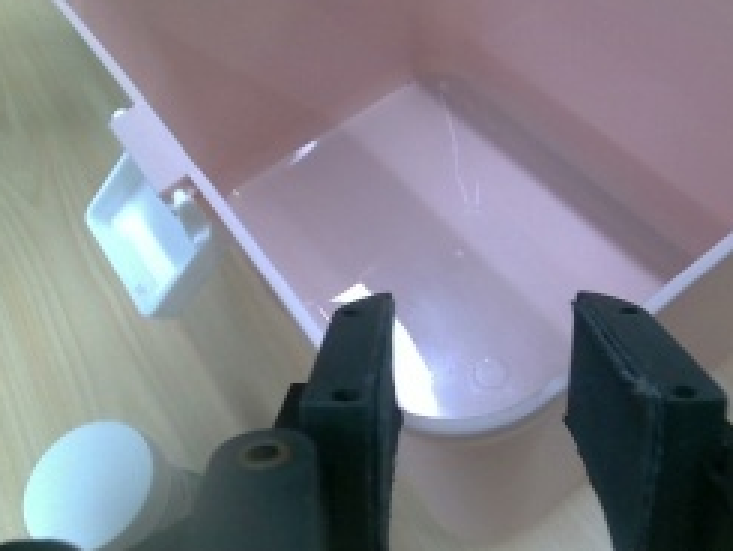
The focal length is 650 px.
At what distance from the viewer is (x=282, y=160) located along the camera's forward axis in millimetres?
327

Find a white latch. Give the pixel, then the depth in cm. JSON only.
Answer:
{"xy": [154, 241], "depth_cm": 17.6}

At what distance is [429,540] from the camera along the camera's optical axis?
219 millimetres

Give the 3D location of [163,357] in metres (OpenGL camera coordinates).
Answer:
(-0.086, -0.035, -0.284)

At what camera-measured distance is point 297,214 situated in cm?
30.8

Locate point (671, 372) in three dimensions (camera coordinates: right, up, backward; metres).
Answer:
(0.036, -0.012, -0.074)

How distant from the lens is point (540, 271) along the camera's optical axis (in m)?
0.268

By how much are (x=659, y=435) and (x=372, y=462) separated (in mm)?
32

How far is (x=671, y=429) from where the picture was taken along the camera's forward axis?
6.8cm

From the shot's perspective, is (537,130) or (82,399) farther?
(537,130)

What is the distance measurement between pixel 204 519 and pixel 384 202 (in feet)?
0.818

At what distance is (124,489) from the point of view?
0.195m

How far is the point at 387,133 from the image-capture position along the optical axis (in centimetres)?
32.5

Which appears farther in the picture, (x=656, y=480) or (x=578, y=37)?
(x=578, y=37)

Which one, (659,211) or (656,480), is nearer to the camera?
(656,480)

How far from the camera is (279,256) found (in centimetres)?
29.7

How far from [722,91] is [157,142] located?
0.180m

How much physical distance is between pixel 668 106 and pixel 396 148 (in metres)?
0.128
